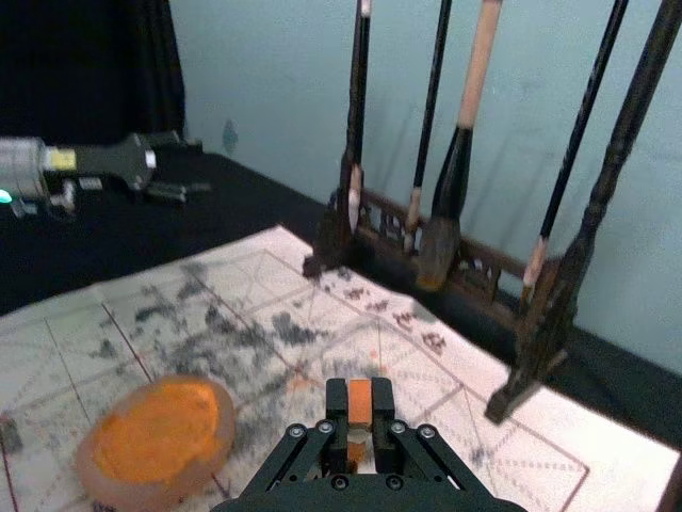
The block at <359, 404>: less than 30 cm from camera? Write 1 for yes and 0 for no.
1
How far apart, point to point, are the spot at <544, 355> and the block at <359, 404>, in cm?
23.2 cm
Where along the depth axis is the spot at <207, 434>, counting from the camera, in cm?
27.4 cm
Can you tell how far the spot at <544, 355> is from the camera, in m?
0.322 m
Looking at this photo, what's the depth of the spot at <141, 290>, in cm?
44.7 cm
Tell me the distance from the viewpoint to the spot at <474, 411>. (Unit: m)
0.325 m
